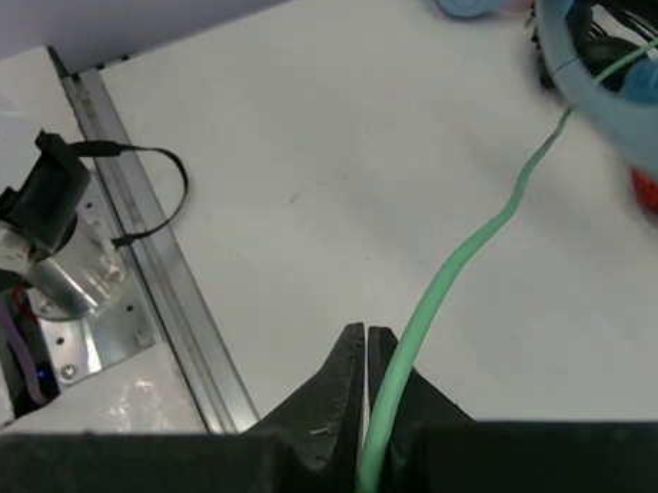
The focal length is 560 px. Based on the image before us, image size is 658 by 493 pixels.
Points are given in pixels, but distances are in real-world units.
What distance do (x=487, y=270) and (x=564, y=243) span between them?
0.081m

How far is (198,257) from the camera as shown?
523mm

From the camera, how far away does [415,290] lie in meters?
0.496

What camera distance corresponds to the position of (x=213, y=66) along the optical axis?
0.636m

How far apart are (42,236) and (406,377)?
35.3 centimetres

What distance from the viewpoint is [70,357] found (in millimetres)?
471

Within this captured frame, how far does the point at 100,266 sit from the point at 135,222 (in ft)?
0.240

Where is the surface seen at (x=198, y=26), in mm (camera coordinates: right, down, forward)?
(-158, -268, 690)

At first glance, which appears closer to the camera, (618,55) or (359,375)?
(359,375)

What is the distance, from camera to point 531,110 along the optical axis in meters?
0.587

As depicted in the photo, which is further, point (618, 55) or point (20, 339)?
point (618, 55)

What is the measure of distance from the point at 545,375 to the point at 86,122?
0.516 meters

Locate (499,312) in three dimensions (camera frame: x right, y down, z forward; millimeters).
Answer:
(149, 57, 482)

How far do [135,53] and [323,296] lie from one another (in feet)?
1.308

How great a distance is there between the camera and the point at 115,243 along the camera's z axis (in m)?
0.515

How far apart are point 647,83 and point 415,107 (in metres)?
0.345

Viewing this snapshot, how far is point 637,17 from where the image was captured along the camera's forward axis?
62.3 centimetres

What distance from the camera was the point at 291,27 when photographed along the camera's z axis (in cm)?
66.0

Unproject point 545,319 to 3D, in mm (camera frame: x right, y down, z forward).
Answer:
(189, 63, 477)

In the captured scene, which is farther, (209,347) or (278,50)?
(278,50)

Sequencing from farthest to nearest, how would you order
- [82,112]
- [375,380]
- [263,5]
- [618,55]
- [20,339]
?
[263,5], [82,112], [618,55], [20,339], [375,380]

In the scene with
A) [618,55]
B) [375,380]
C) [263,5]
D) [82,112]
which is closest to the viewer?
[375,380]

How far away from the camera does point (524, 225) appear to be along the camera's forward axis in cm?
52.2
